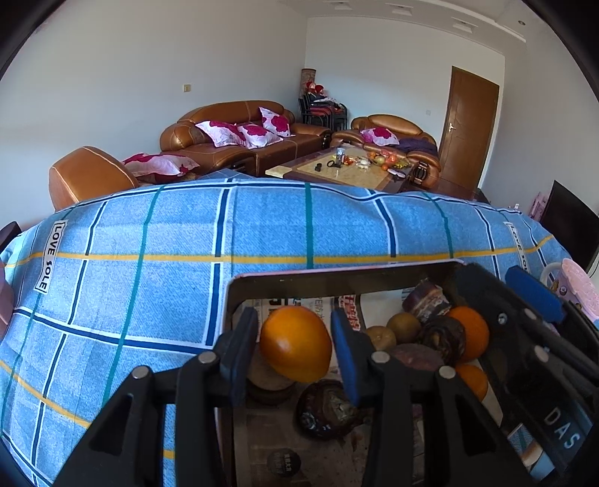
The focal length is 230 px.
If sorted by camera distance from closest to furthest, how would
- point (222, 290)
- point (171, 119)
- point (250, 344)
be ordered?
point (250, 344) → point (222, 290) → point (171, 119)

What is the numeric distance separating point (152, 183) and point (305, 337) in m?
1.287

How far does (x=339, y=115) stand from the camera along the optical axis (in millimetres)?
3243

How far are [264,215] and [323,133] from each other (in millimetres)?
3225

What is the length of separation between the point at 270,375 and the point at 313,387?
2.8cm

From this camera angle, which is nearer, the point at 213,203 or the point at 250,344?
the point at 250,344

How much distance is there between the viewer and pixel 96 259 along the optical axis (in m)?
0.172

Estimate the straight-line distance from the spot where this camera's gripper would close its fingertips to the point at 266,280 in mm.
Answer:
30

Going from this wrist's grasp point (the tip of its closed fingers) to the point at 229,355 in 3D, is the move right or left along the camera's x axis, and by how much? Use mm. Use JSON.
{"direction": "left", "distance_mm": 23}

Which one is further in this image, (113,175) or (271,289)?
(113,175)

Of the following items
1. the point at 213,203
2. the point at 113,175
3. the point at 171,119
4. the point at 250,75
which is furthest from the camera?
the point at 250,75

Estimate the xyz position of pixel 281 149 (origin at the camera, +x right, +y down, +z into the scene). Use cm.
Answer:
(-11.5, -108.0, 213.6)

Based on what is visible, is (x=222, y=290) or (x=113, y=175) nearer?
(x=222, y=290)

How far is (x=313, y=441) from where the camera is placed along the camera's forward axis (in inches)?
4.01

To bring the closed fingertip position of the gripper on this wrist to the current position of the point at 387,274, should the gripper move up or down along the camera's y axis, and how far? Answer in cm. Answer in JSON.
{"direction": "up", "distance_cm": 2.1}

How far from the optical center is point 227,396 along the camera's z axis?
0.202 ft

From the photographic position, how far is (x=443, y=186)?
296.3 centimetres

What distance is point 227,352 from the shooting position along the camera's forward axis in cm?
7.8

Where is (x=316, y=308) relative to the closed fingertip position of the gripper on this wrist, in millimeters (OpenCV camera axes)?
(18, 4, 40)

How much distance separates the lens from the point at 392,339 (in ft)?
0.445

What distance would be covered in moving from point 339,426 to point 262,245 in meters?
0.150

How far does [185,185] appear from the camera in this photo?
0.702ft

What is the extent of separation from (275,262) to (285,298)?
0.036 metres

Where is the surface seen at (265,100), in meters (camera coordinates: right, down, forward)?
(-0.384, -2.175, 2.652)

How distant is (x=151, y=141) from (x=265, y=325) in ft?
8.183

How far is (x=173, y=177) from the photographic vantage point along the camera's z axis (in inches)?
42.26

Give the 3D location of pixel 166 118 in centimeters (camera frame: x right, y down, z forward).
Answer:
(-130.9, -142.3, 179.4)
